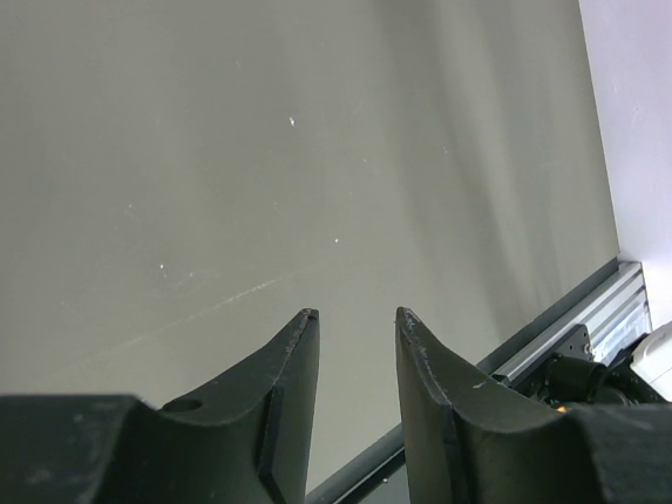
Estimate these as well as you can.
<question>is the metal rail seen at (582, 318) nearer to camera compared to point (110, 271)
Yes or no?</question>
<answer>no</answer>
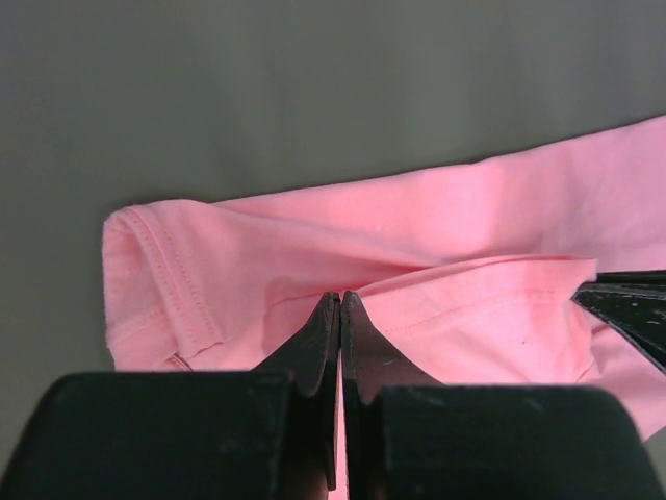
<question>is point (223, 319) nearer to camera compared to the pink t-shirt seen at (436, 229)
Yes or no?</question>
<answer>yes</answer>
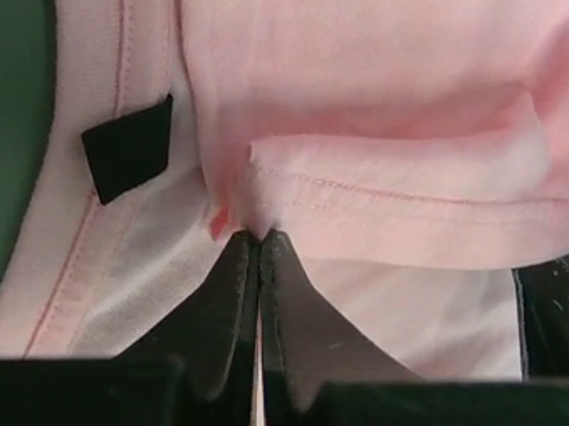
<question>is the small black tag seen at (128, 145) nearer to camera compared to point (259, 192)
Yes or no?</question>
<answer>yes</answer>
